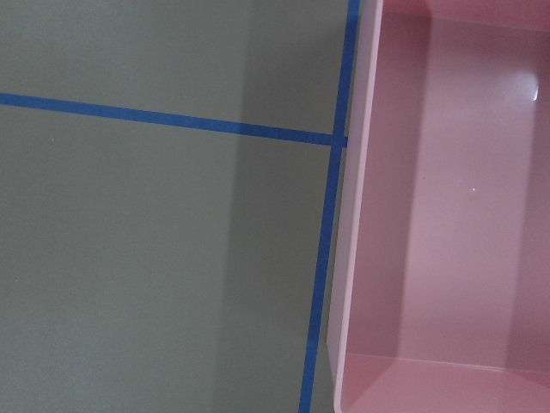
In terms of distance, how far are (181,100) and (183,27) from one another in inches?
2.48

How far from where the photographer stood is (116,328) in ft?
1.151

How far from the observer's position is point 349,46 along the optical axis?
34.8cm

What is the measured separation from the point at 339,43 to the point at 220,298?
24.5cm

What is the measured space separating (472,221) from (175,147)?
0.879 feet

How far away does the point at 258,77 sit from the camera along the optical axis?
0.348 m

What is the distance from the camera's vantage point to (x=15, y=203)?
347 mm

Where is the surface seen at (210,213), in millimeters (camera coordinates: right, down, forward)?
(-57, 4, 350)

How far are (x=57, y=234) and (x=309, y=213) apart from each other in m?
0.221

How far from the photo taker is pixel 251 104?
348 millimetres

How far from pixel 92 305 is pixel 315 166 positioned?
23.0 cm

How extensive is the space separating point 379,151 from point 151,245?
216 mm

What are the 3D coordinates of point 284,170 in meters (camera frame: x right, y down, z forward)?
(0.008, -0.033, 0.350)

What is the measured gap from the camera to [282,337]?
13.91 inches

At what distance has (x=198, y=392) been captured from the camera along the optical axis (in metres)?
0.353

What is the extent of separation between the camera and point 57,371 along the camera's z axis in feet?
1.150

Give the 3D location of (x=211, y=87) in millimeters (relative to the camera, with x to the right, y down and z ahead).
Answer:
(-55, -106, 347)

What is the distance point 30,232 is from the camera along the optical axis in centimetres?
34.8
